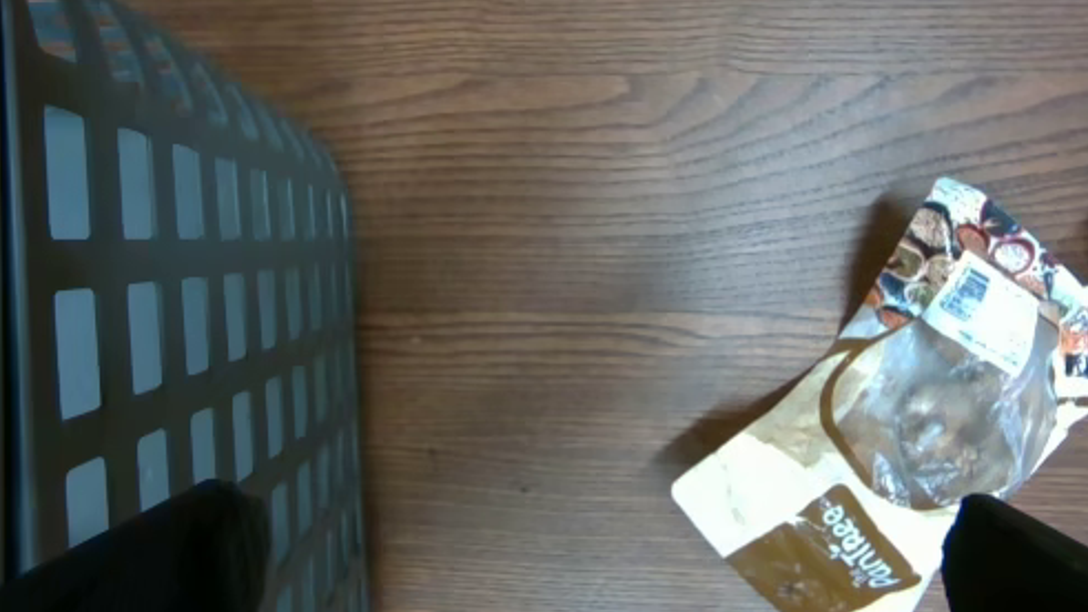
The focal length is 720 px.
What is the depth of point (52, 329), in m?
0.129
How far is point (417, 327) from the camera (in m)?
0.382
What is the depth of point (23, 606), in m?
0.061
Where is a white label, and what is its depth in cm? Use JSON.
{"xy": [982, 311], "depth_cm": 32.1}
